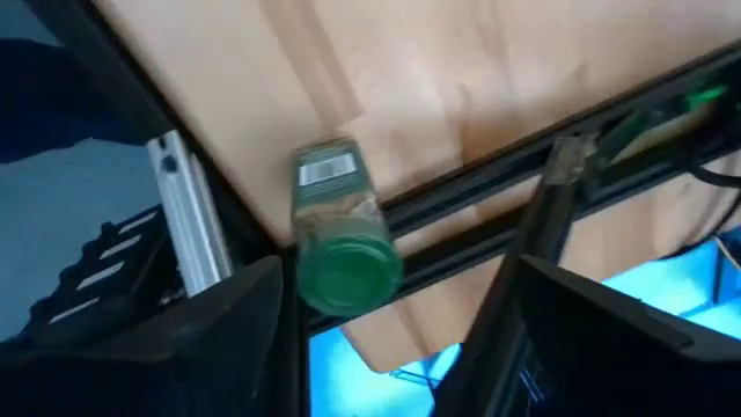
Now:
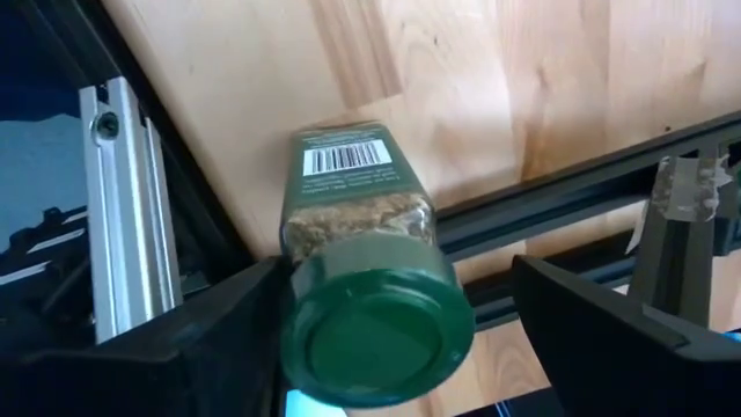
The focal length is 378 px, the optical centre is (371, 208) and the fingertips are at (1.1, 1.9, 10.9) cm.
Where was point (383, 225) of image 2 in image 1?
[348, 212]
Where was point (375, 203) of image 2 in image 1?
[344, 199]
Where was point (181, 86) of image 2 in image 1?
[211, 131]
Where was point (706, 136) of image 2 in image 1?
[590, 118]
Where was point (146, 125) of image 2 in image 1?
[193, 159]
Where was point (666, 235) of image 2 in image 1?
[543, 196]
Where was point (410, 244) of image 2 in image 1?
[362, 221]
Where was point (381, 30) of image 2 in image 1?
[343, 75]
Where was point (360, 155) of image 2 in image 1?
[336, 167]
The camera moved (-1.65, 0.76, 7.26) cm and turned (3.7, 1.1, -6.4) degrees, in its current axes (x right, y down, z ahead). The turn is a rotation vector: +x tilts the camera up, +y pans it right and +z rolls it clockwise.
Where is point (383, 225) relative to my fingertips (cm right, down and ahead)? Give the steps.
Same point in image 1: (348, 212)
Lens distortion: small
With the camera's turn undone = (348, 212) rotated by (-3.7, -1.1, 6.4) degrees = (339, 233)
Disparity in x = 339 - 383 = -44 px
Pixels from centre = 339 - 371 = -32 px
Depth = (focal length * move right - pixels from centre * move ahead) / disparity = (378 * (-1.65) - (-32) * 7.26) / (-44) = (-623.7 - (-232.32)) / (-44) = -391.38 / (-44) = 8.9 cm
Right of the camera = (x - centre x) * depth / focal length = (383 - 371) * 8.9 / 378 = 0.3 cm
Down from the camera = (y - centre y) * depth / focal length = (225 - 208) * 8.9 / 378 = 0.4 cm
Offset = (right, down, depth) - fingertips = (0.3, 0.4, 8.9) - (1.1, 1.9, 10.9) = (-0.8, -1.5, -2.0) cm
If I closed now, would that point be between the fingertips? no
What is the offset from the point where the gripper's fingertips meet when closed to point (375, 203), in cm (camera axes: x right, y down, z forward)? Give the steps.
Same point in image 1: (344, 199)
Lens distortion: small
With the camera's turn undone = (344, 199) rotated by (-3.7, -1.1, 6.4) degrees = (337, 220)
Disparity in x = 337 - 375 = -38 px
Pixels from centre = 337 - 371 = -34 px
Depth = (focal length * move right - pixels from centre * move ahead) / disparity = (378 * (-1.65) - (-34) * 7.26) / (-38) = (-623.7 - (-246.84)) / (-38) = -376.86 / (-38) = 9.9 cm
Right of the camera = (x - centre x) * depth / focal length = (375 - 371) * 9.9 / 378 = 0.1 cm
Down from the camera = (y - centre y) * depth / focal length = (203 - 208) * 9.9 / 378 = -0.1 cm
Offset = (right, down, depth) - fingertips = (0.1, -0.1, 9.9) - (1.1, 1.9, 10.9) = (-1.0, -2.0, -1.0) cm
If I closed now, would that point be between the fingertips? no
